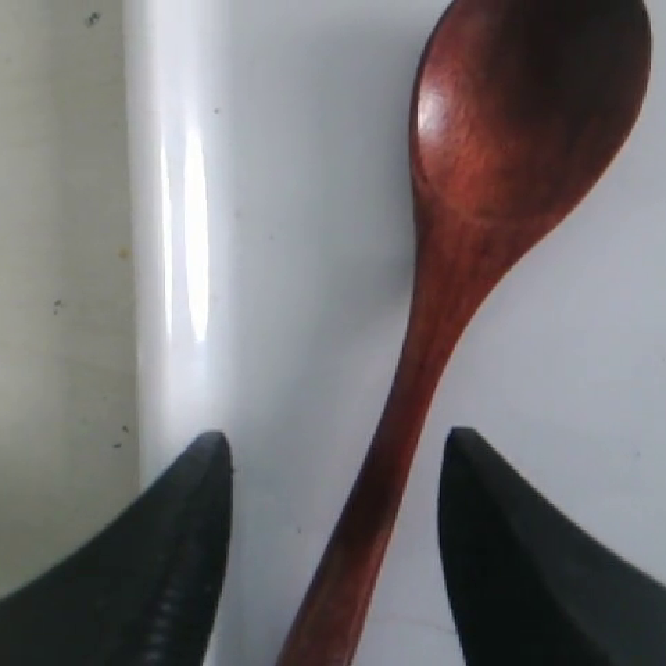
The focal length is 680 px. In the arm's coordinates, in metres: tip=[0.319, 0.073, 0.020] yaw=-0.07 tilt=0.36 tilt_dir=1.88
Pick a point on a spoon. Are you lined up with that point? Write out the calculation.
Spoon: pixel (529, 89)
Spot straight below the gripper: (354, 447)
Error right in the image ≈ 0.034 m
Error up in the image ≈ 0.075 m
Image right, in the arm's axes = (cos(yaw), sin(yaw)) = (cos(-0.07), sin(-0.07)) = (0.998, -0.070)
Image up, in the arm's axes = (-sin(yaw), cos(yaw)) = (0.070, 0.998)
Move = error right × image right + error up × image up = 0.034 × (0.998, -0.070) + 0.075 × (0.070, 0.998) = (0.039, 0.072) m
Target = tip + move = (0.319, 0.073) + (0.039, 0.072) = (0.358, 0.145) m
Length of the move = √(0.039² + 0.072²) = 0.082 m
Lined up (within 0.02 m)? 0.082 ≥ 0.02, so no
